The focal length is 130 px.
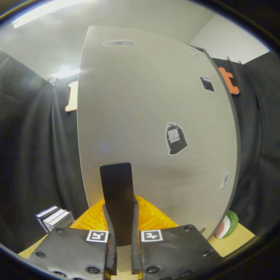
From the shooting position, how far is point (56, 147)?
0.789m

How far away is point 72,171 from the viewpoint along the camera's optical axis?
789mm

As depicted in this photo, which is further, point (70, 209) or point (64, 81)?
point (64, 81)

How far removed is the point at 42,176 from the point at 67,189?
22.6 centimetres

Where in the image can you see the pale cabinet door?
[146, 116]

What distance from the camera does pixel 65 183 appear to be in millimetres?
757

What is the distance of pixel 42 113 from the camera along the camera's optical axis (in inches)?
28.77

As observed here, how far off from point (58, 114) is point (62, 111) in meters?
0.039

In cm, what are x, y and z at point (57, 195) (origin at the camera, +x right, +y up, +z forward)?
(-58.1, -45.1, 68.9)

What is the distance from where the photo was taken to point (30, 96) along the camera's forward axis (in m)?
0.600

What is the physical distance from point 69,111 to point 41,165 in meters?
0.519

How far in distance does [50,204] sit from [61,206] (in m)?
0.110

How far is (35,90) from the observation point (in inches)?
25.81

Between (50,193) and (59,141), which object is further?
(59,141)

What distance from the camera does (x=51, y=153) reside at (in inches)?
29.90

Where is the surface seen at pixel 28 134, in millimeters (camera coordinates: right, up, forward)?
(-694, 45, 568)

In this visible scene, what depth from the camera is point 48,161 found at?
713 mm

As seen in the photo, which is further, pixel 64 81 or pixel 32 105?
pixel 64 81
